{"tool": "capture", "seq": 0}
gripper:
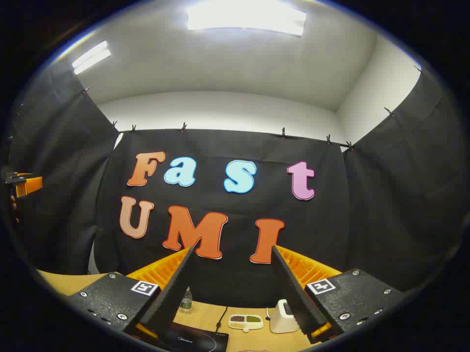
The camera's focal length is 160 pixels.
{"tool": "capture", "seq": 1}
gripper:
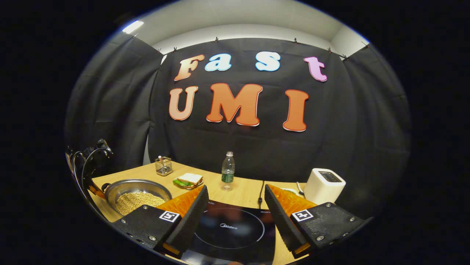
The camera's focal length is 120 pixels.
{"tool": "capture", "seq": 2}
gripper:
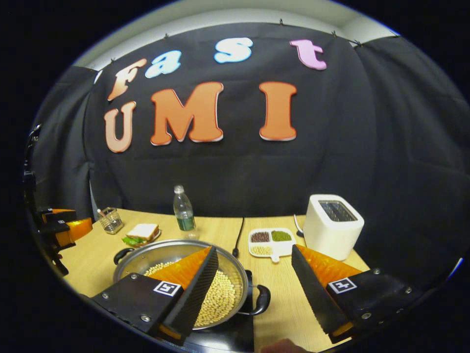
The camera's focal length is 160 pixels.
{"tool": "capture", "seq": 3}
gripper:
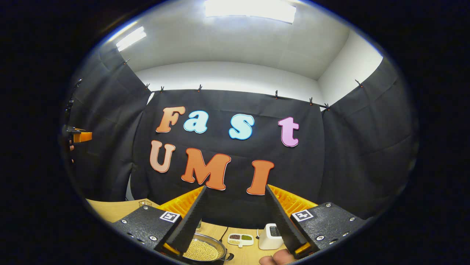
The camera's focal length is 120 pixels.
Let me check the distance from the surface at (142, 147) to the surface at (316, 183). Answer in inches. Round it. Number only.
59
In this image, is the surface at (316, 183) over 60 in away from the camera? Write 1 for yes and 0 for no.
0
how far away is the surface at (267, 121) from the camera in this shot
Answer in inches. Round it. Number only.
33
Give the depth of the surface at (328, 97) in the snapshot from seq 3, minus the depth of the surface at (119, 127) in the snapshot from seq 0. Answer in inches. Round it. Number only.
-15
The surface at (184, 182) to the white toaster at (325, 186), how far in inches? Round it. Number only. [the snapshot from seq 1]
25
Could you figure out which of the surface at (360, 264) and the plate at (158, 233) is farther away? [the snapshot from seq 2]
plate at (158, 233)
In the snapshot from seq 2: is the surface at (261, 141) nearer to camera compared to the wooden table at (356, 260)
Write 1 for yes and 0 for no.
0
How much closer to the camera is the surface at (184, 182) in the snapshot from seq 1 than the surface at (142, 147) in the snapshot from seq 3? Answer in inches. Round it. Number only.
12
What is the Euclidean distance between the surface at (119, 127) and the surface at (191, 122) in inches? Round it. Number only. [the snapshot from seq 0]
45
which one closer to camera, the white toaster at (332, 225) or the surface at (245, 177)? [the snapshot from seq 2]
white toaster at (332, 225)
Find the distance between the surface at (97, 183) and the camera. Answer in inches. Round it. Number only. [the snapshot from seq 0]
33
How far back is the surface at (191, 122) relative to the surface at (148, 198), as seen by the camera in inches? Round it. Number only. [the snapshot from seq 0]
35
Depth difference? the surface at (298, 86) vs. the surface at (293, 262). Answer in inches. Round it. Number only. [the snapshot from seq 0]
59
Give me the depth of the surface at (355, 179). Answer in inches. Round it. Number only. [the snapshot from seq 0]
32
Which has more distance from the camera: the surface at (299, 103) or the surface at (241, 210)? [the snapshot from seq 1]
surface at (299, 103)
